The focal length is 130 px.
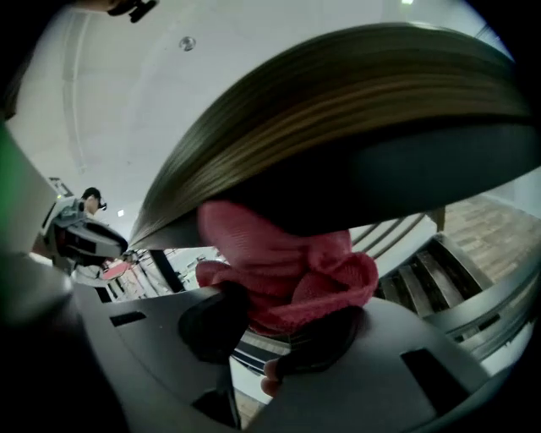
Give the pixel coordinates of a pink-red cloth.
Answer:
(287,271)

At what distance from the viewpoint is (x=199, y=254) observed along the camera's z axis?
435.5cm

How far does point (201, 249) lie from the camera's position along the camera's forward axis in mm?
4431
